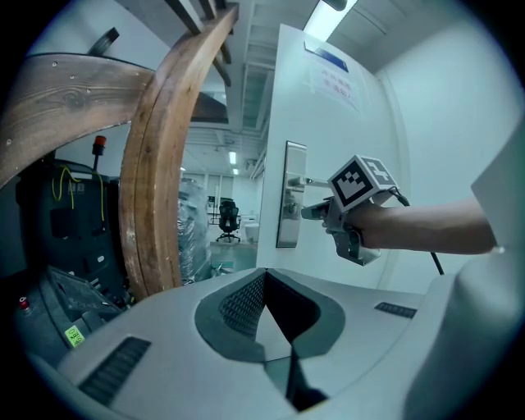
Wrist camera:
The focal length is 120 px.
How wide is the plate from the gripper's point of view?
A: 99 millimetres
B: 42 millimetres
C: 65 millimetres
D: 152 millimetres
C: 65 millimetres
